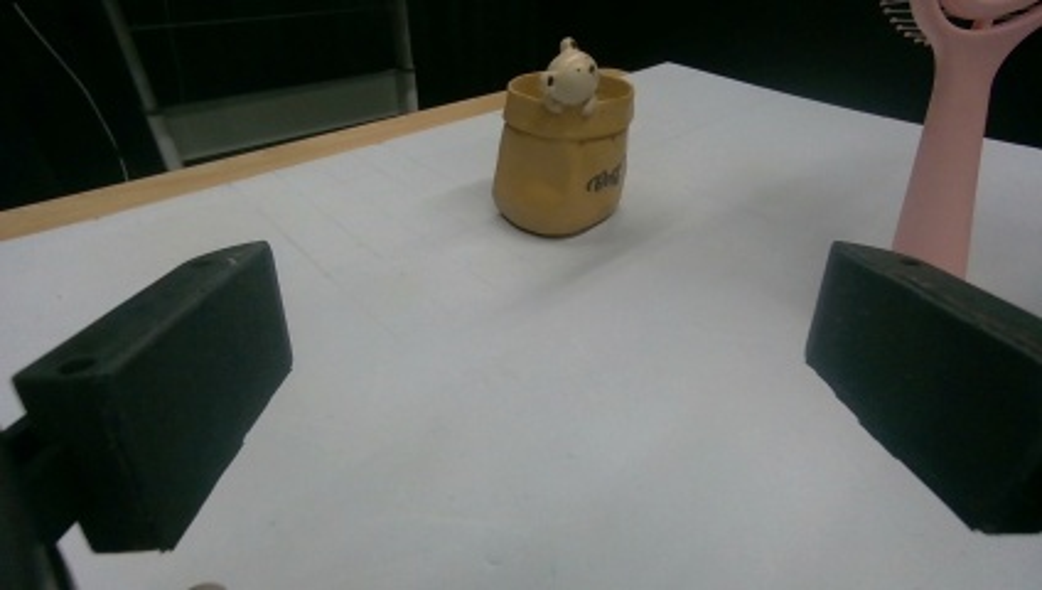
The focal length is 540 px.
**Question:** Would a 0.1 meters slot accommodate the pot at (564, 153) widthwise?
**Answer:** yep

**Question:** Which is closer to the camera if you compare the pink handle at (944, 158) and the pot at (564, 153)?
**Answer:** the pink handle

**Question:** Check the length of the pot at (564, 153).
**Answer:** about 0.103 meters

